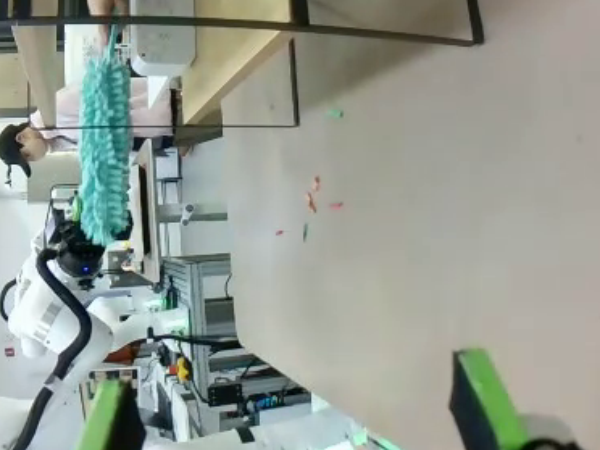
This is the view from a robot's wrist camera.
Out of the surface at (x=195, y=410) and the surface at (x=357, y=83), closest to the camera is the surface at (x=357, y=83).
Out of the surface at (x=258, y=42) and the surface at (x=323, y=434), closest to the camera is the surface at (x=258, y=42).
Out of the surface at (x=166, y=279) and the surface at (x=368, y=395), closest to the camera is the surface at (x=368, y=395).
The surface at (x=418, y=316) is at a depth of 54.6 centimeters.
A straight line from the surface at (x=166, y=279) to the surface at (x=323, y=434) would be 195.2 centimeters long.
The real-world distance between the surface at (x=195, y=410) and the surface at (x=368, y=395) is approximately 207.5 centimeters.
